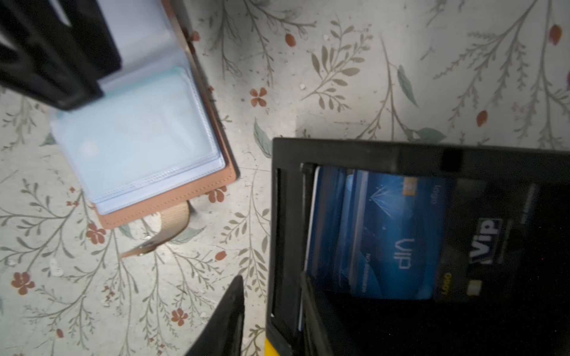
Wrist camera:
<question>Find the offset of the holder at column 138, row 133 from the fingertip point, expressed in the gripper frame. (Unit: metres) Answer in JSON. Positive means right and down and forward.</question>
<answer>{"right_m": -0.089, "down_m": -0.053, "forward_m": 0.062}</answer>
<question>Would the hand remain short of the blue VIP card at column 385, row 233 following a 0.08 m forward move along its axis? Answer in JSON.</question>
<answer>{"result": false}</answer>
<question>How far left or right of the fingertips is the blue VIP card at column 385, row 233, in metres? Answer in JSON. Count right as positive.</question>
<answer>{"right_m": 0.071}</answer>
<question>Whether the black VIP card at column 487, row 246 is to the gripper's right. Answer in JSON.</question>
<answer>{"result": true}</answer>
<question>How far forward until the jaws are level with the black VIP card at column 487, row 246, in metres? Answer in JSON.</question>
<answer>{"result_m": 0.037}</answer>
